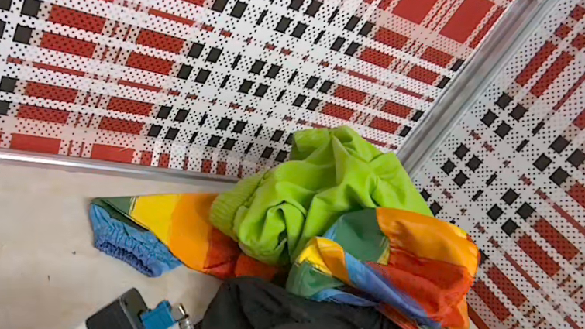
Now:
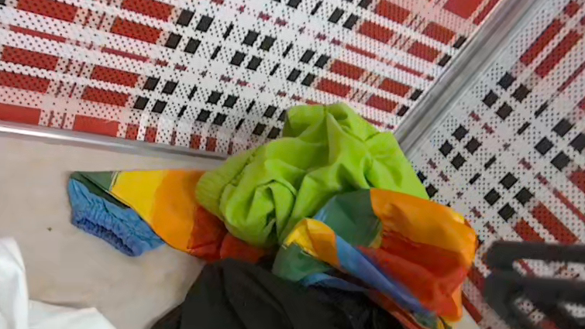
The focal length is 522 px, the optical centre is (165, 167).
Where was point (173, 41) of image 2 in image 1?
[185, 72]
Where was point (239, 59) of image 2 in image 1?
[246, 87]
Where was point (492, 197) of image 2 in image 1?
[495, 212]
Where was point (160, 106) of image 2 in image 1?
[172, 133]
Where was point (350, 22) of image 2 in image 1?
[351, 50]
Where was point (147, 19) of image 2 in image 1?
[160, 53]
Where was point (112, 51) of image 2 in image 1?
[128, 83]
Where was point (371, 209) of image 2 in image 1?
[378, 227]
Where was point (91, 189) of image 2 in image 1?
[111, 213]
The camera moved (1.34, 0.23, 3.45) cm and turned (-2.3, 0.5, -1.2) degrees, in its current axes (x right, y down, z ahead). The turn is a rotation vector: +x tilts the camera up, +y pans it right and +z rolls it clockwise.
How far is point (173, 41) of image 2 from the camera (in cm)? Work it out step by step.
Same point in image 1: (185, 72)
Lens distortion: small, but non-square pixels can throw off triangulation
Depth ≈ 68.0 cm
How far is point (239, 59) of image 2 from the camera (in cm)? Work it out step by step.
Same point in image 1: (246, 87)
Lens distortion: small, but non-square pixels can throw off triangulation
Depth ≈ 73.8 cm
